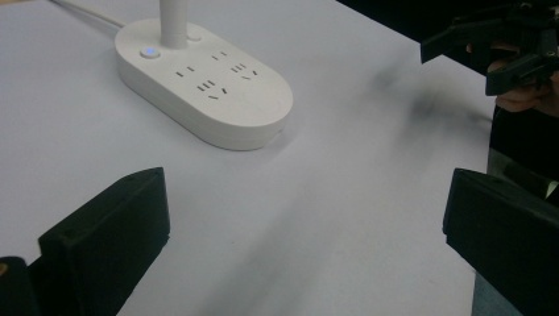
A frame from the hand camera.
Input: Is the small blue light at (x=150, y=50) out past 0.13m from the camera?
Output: yes
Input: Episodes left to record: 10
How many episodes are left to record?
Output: 10 episodes
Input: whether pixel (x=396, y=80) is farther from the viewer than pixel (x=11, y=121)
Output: yes
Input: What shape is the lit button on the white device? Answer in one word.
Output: Round
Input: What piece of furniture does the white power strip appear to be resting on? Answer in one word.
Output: Table
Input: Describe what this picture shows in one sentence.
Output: A white device with power sockets and an upright post sits on a pale surface, with dark gripper jaws at the left and right edges and another dark gripper near a hand at the upper right.
